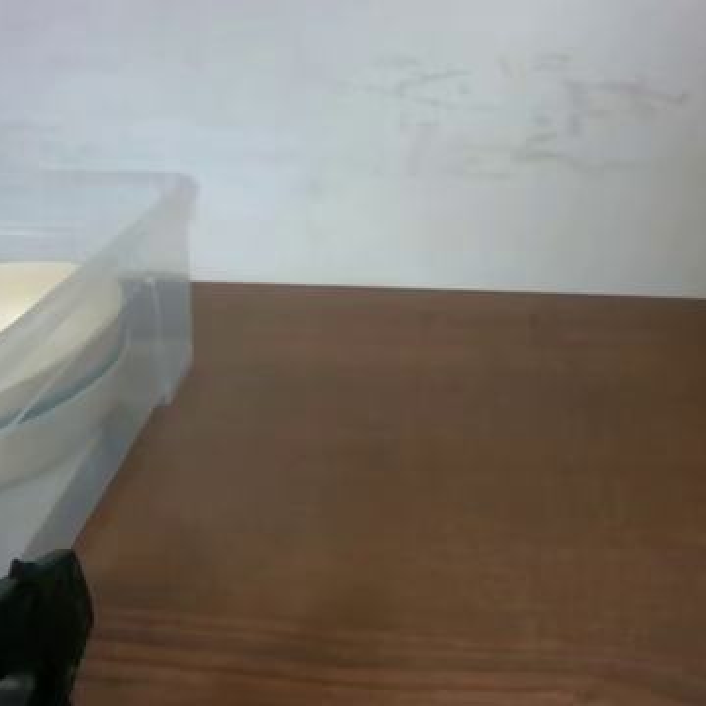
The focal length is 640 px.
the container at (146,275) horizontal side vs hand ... left
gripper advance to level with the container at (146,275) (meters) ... 0.279
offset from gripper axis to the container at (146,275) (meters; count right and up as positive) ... (-0.146, -0.042)
